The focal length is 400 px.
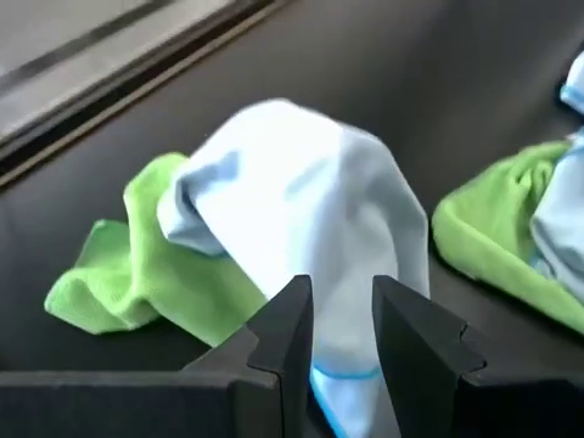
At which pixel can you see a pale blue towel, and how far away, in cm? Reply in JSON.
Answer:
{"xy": [304, 194], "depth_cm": 21.0}

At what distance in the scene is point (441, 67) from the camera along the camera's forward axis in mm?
441

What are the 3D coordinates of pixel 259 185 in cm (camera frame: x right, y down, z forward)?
(-1.8, -1.9, 22.1)

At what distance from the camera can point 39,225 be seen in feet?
1.095

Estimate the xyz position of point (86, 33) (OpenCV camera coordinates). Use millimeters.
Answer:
(-810, -735, 1589)

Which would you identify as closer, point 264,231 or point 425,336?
point 425,336

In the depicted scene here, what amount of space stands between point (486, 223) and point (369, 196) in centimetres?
16.8

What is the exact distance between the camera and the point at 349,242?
8.98 inches

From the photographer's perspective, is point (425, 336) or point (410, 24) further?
point (410, 24)

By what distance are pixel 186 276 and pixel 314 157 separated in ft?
0.434

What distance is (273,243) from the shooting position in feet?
0.707

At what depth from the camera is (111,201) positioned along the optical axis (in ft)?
1.137

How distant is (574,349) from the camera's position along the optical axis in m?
0.311

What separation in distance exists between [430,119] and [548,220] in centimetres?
15.3

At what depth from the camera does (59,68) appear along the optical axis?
1.499 meters

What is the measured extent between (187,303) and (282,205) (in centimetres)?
11.1

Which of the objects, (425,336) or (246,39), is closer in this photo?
(425,336)

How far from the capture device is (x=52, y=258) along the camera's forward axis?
1.057ft
